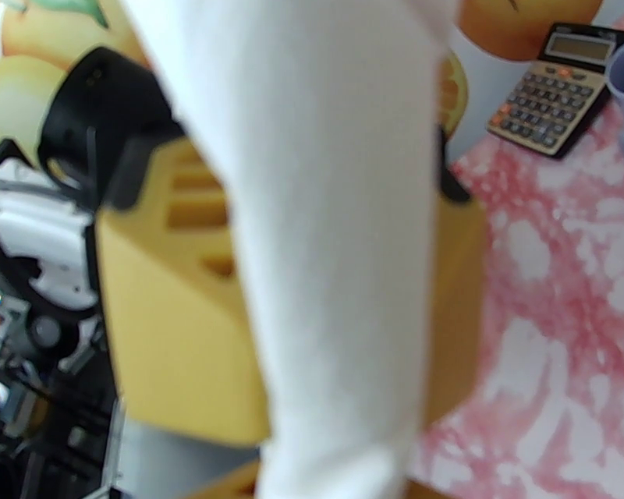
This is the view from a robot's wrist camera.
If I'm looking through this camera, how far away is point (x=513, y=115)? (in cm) 59.0 cm.
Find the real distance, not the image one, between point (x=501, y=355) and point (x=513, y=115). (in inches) 12.3 in.
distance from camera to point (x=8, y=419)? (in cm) 260.5 cm.
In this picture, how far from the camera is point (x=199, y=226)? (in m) 0.076 m.
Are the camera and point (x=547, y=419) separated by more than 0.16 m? Yes.
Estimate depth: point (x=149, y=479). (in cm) 73.4 cm.
